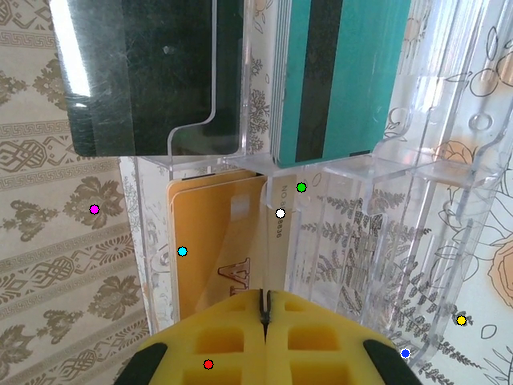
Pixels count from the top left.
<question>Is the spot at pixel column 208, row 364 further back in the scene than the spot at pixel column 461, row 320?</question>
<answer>No</answer>
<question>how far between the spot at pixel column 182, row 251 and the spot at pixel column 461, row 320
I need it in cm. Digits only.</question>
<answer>13.2</answer>
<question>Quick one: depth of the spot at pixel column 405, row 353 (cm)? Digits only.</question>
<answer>16.9</answer>
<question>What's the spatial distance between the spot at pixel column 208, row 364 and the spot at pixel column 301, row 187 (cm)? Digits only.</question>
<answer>14.0</answer>
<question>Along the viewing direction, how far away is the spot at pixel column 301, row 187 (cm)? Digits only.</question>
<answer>19.0</answer>
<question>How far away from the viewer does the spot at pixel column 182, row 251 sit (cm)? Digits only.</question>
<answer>10.8</answer>
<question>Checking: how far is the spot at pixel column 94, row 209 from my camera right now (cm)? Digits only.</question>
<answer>39.6</answer>
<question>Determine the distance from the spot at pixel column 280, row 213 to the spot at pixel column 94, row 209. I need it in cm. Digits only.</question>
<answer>34.9</answer>
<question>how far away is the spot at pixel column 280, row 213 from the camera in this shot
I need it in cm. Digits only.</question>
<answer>12.4</answer>
